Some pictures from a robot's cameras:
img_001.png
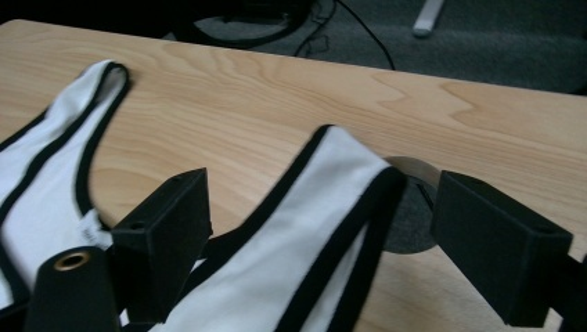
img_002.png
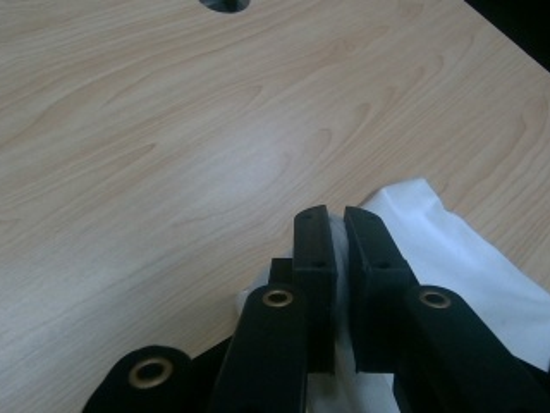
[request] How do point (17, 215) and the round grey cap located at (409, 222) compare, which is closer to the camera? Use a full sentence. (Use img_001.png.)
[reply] The closer one is the round grey cap located at (409, 222).
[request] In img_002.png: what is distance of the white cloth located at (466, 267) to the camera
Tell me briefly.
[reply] That's 0.252 m.
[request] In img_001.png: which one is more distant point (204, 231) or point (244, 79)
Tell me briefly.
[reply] Farther: point (244, 79)
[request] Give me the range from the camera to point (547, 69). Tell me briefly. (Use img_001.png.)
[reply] Maybe 1.022 m.
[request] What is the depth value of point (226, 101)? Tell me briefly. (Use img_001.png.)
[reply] 0.210 m or so.
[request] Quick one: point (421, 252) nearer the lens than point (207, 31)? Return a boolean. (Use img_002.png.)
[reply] True
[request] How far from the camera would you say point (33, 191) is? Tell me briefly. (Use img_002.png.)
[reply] Roughly 0.233 m.
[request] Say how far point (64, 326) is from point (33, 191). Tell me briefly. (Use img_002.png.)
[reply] Approximately 0.085 m.
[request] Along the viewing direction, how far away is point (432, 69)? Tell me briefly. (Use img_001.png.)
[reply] 1.152 m, roughly.
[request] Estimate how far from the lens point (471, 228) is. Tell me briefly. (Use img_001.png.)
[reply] About 0.081 m.
